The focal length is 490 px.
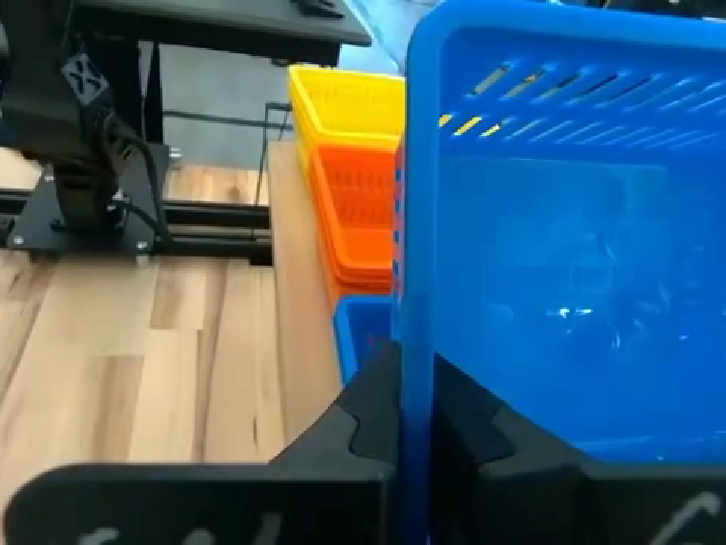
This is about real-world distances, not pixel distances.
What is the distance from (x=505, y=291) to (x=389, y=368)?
0.351 feet

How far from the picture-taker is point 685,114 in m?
0.140

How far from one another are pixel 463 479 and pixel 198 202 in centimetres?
55.3

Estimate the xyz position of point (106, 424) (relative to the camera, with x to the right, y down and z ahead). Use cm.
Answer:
(-19.4, 11.5, 36.7)

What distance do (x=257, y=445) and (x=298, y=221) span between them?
177 millimetres

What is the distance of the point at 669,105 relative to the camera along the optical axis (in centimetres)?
13.2

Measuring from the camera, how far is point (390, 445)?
0.062m

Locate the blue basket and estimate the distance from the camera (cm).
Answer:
[362, 324], 22.0 cm

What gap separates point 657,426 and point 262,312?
36.0cm

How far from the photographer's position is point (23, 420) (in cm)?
35.6

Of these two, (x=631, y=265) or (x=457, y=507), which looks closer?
(x=457, y=507)

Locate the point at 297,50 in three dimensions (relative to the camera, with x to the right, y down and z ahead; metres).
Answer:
(-0.103, -0.344, 0.763)

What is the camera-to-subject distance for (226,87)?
291.5 cm

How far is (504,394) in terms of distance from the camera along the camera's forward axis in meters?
0.187

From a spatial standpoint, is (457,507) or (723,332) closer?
(457,507)

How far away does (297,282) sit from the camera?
12.25 inches

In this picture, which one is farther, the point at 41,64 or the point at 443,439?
the point at 41,64

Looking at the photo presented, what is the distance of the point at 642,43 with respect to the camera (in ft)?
0.298
